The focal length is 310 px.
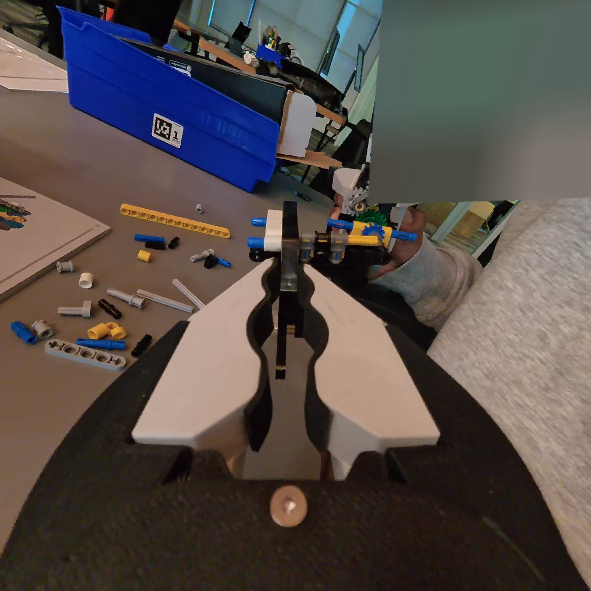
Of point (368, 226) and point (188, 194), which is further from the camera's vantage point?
point (188, 194)

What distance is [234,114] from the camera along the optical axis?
1.281 ft

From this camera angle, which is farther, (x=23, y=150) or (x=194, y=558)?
(x=23, y=150)

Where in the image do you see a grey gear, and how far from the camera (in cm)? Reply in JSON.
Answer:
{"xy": [355, 197], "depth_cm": 18.9}

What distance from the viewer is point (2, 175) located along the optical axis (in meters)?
0.252

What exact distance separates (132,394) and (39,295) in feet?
0.535

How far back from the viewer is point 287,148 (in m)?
0.463

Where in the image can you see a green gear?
(373, 216)

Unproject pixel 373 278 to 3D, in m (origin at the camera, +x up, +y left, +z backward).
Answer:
(0.020, -0.091, -0.366)

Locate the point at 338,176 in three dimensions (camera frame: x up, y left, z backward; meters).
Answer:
(0.091, -0.032, -0.239)

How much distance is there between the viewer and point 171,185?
0.371 m

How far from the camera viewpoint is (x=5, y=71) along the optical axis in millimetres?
406

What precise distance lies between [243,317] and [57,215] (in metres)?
0.229

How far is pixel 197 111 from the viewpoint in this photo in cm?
39.6

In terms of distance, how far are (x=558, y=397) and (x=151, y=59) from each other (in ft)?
1.651

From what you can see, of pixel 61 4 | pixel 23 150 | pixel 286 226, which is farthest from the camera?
pixel 61 4

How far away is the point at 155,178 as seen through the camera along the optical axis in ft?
1.200

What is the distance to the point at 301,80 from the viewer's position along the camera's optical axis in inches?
56.74

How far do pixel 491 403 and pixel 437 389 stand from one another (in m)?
0.175
